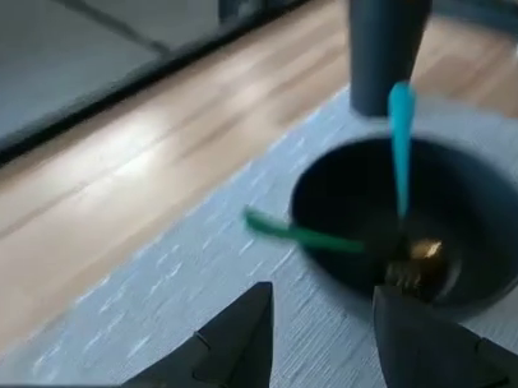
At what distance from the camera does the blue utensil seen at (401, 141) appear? 0.298 m.
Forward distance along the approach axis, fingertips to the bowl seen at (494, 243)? 0.164 m.
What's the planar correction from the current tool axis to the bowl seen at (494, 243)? 0.126 m right; 0.046 m down.
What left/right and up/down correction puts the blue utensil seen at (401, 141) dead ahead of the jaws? 0.067 m right; 0.016 m up.
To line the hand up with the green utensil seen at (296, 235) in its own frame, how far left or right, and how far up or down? 0.008 m left; 0.029 m down.
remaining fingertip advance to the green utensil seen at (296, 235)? 0.132 m.
